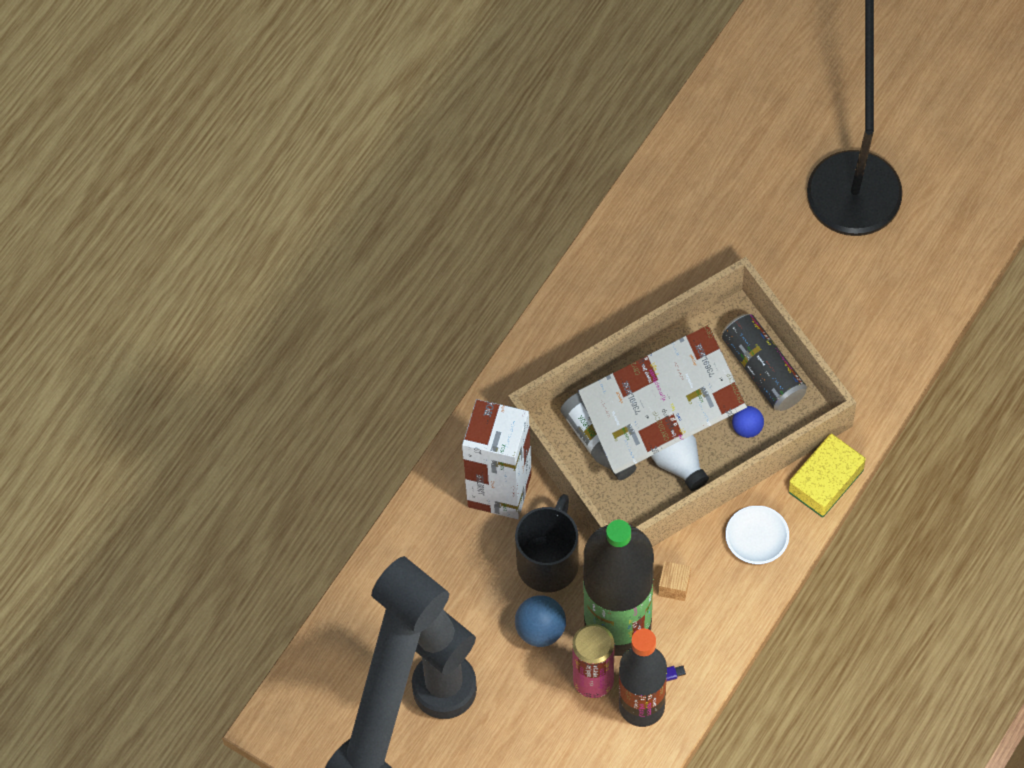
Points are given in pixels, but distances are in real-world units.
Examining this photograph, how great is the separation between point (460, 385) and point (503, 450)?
42.12 inches

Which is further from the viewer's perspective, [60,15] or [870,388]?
[60,15]

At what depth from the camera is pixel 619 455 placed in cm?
447.2

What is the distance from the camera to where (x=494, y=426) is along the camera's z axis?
14.312ft

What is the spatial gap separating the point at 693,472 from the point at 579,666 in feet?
1.093

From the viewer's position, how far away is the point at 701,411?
4459mm

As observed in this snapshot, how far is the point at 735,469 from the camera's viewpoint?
14.651 feet

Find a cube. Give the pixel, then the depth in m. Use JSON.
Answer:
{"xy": [674, 581], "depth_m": 4.442}

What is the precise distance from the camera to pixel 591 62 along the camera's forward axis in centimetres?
566.3

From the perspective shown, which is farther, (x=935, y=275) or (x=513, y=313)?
(x=513, y=313)

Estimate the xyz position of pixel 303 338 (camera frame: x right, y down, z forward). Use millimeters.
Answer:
(-333, -73, 5455)

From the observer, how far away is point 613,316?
15.259 feet

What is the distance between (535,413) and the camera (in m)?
4.587

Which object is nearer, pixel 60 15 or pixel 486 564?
pixel 486 564

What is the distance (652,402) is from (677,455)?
78 mm

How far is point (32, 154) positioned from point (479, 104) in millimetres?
741

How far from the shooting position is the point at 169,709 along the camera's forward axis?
17.018ft

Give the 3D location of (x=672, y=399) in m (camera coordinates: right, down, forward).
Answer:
(0.211, 0.020, 4.481)
